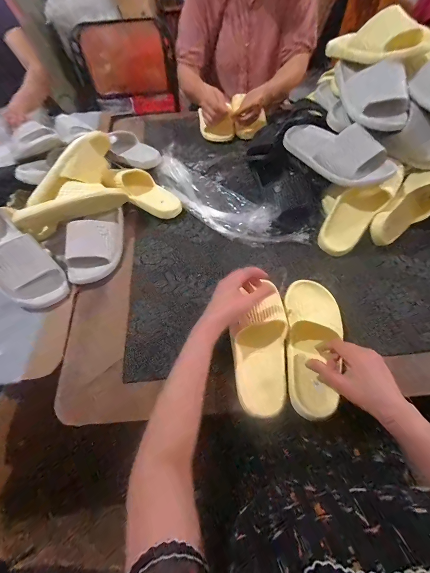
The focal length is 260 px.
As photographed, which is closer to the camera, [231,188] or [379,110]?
[379,110]

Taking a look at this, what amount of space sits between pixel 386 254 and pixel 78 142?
73.2 cm

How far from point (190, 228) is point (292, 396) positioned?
0.44m

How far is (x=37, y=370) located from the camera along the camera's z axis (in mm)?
540

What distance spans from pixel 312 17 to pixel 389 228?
0.73 meters

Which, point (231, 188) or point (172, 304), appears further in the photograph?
point (231, 188)

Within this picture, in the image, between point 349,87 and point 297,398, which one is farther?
point 349,87

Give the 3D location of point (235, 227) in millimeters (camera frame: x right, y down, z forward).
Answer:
(50, -145, 640)

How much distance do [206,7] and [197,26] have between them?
55 millimetres

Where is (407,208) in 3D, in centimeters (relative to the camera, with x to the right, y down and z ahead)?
(48.2, -19.6, 65.6)

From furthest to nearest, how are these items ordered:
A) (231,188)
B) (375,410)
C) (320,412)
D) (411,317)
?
(231,188), (411,317), (320,412), (375,410)

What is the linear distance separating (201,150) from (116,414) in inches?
29.54

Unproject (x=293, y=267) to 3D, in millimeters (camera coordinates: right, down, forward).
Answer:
(178, -42, 592)

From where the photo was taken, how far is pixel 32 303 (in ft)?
1.78

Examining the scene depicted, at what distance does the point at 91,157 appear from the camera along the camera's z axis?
2.058 ft

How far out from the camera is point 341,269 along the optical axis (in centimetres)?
58.0

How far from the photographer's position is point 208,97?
0.77 metres

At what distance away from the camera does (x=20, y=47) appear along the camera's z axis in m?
0.88

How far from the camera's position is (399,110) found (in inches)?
21.56

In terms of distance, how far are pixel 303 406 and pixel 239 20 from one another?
45.55 inches

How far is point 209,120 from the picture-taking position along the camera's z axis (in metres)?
0.79

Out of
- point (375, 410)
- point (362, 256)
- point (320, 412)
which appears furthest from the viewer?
point (362, 256)

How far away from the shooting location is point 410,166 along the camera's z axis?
58.5cm
